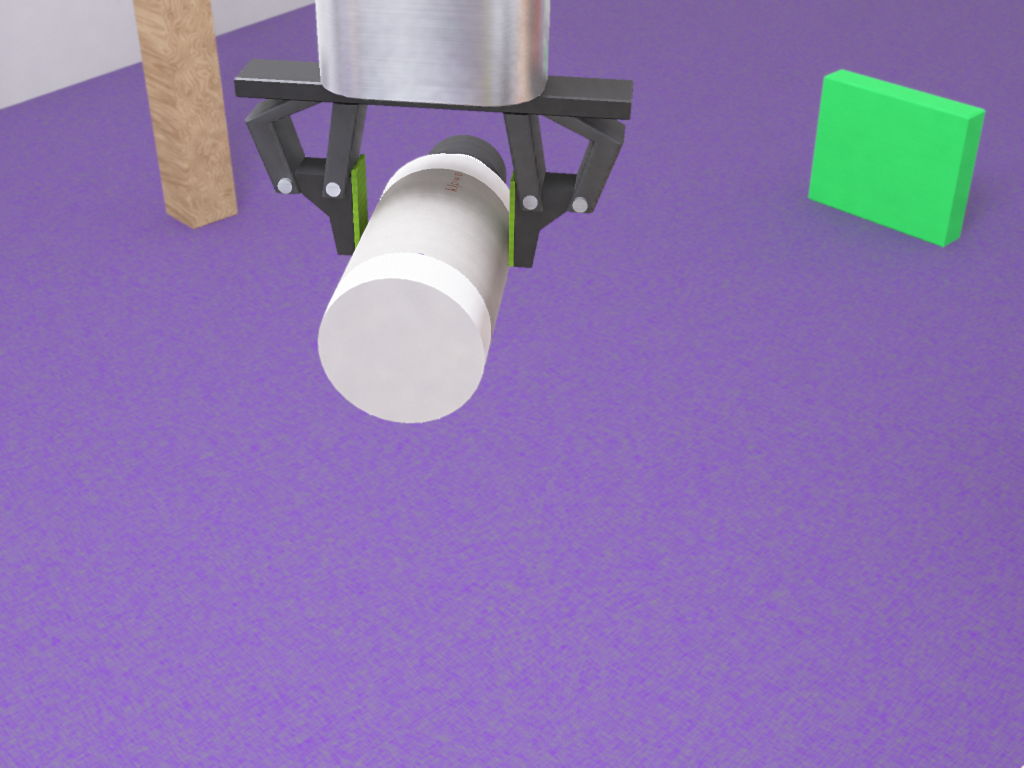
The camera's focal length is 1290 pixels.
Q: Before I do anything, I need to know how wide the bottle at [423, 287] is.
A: 4.5 cm
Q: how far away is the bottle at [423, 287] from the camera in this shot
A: 34.7 cm
